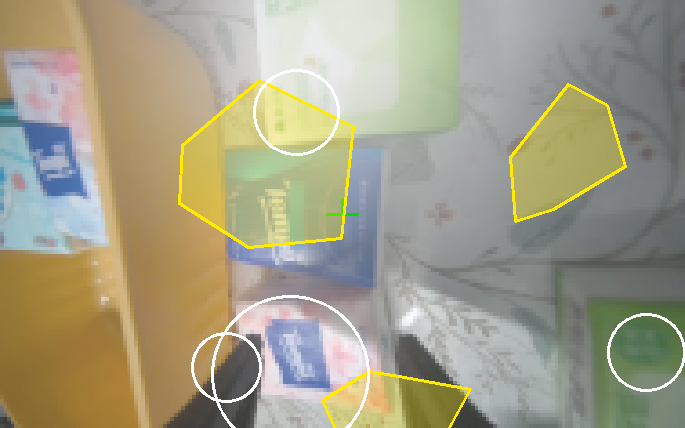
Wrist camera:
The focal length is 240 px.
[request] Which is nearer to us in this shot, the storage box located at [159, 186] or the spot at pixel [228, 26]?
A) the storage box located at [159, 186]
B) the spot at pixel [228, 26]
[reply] A
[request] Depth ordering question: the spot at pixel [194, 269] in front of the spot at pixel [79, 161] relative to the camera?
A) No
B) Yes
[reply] A
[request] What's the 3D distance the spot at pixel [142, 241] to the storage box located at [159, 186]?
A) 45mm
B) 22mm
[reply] B
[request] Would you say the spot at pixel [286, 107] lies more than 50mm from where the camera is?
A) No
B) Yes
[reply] B
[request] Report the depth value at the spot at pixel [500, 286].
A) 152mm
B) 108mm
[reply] B
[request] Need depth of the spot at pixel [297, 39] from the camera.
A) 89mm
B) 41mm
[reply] A
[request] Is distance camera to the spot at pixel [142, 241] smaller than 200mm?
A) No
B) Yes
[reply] B
